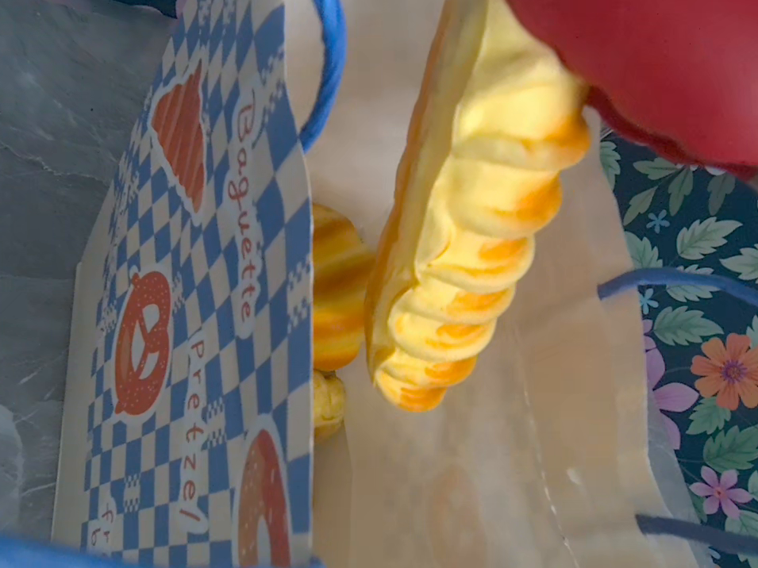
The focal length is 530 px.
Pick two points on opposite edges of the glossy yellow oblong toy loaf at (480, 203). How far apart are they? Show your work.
Real size ≈ 13.1 cm
Edge pixels: (427, 409), (526, 32)
Size in pixels = sqrt((526 - 427)^2 + (409 - 32)^2) = 390 px
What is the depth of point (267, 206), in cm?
10.7
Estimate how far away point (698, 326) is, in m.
0.680
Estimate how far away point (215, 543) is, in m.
0.116
